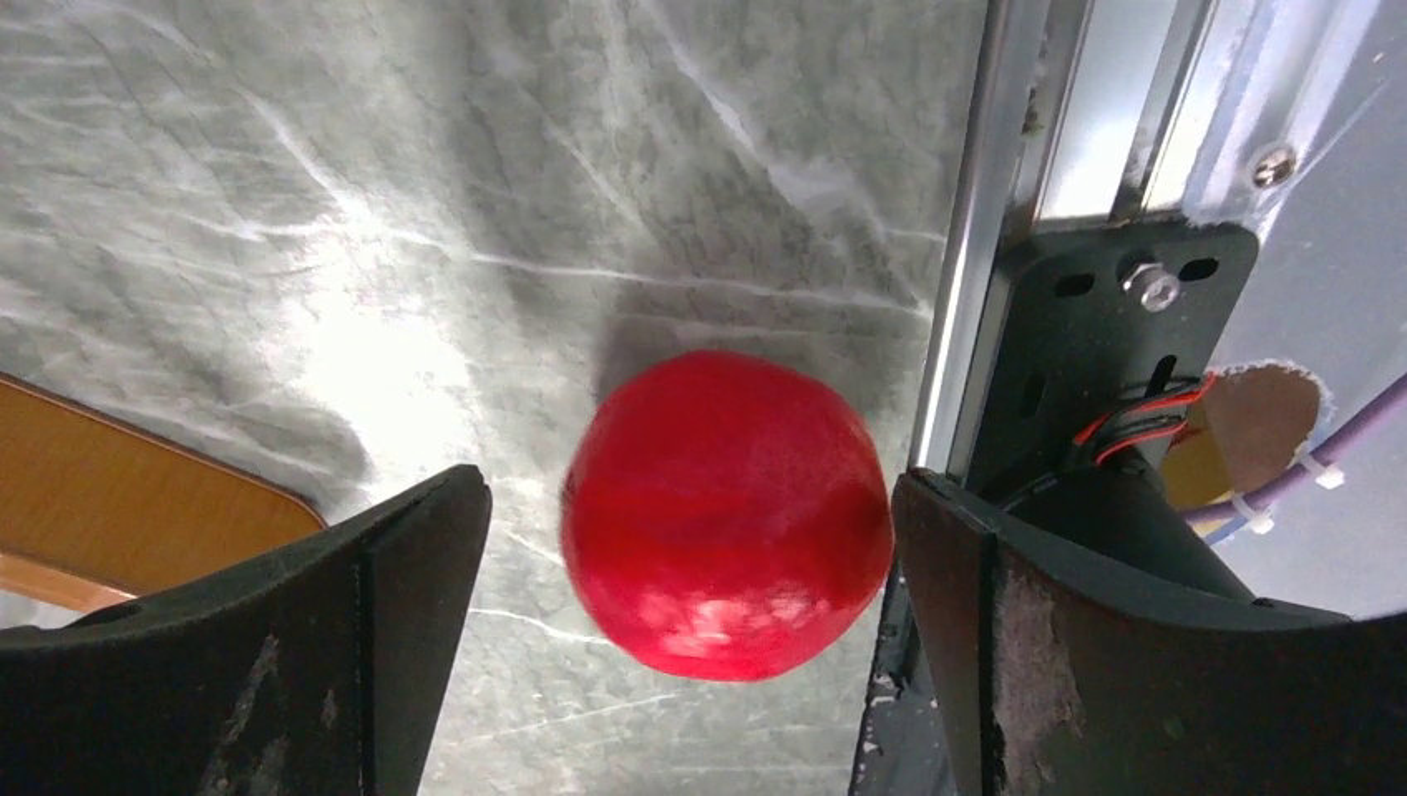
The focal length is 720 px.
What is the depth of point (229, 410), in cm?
16.9
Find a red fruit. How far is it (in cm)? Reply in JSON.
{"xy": [725, 498], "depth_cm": 13.6}
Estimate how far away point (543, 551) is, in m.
0.217
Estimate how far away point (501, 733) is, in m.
0.274
